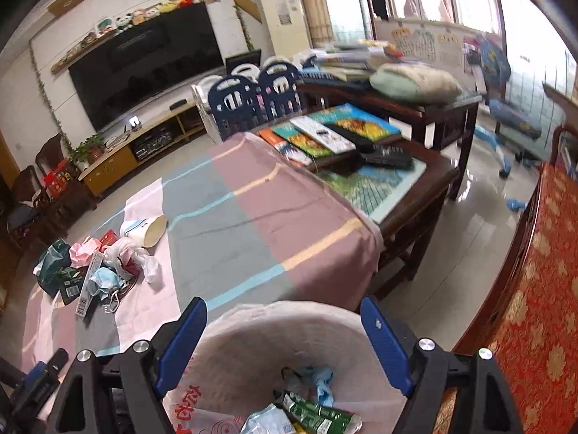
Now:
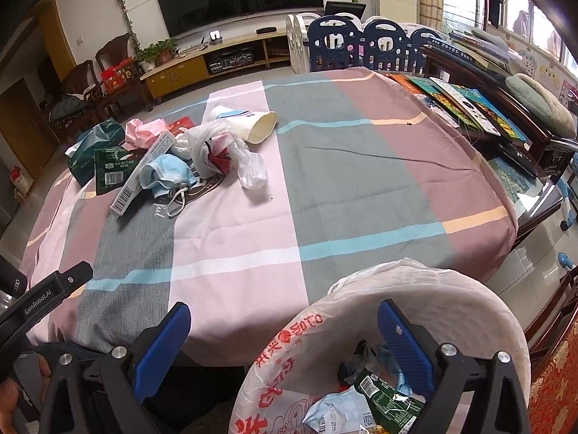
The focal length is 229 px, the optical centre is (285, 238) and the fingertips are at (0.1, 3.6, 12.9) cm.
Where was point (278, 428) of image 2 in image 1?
out of view
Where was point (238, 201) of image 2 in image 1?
[147, 292]
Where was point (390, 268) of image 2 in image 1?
[231, 314]
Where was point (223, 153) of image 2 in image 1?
[130, 262]
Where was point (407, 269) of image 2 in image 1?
[242, 312]
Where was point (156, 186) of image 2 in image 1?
[100, 293]
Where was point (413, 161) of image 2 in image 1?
[263, 217]
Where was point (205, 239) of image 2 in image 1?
[133, 322]
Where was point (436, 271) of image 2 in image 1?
[266, 306]
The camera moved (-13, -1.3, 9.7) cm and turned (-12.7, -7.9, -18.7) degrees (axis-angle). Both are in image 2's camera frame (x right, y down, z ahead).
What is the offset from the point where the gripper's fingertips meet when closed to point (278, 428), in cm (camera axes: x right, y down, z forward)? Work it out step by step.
In image 1: out of view, so can't triangulate
Depth ~ 15.7 cm
Right of the camera ~ -0.7 cm
Down from the camera ~ 17.6 cm
Offset = (right, down, depth) - fingertips = (-0.7, 17.6, 15.7) - (0.1, 3.6, 12.9) = (-0.8, 14.0, 2.8) cm
Would closing now pinch that exact spot? no
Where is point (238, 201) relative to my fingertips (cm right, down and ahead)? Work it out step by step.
In image 1: (147, 292)
Lens distortion: too large to triangulate
Depth ~ 24.9 cm
Right of the camera ~ -5.3 cm
Down from the camera ~ -4.0 cm
Offset = (right, down, depth) - fingertips = (-5.3, -4.0, 24.9) - (0.1, 3.6, 12.9) = (-5.4, -7.6, 12.0) cm
Would closing now pinch that exact spot? no
